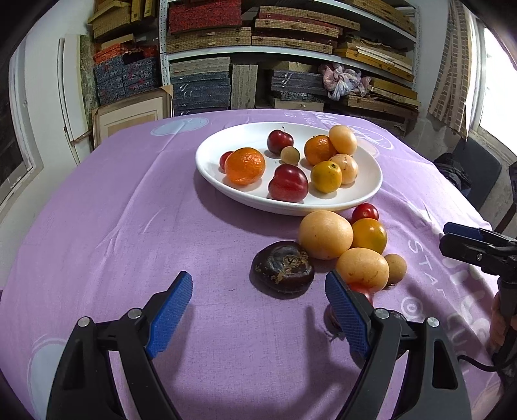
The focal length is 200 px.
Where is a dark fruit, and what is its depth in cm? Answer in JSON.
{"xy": [283, 267], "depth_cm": 14.2}
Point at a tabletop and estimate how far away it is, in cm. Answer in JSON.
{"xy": [113, 226], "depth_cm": 19.4}
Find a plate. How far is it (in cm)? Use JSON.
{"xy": [372, 191], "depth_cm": 19.3}
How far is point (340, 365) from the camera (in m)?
0.104
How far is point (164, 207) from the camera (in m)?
0.220
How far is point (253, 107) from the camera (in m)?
1.212
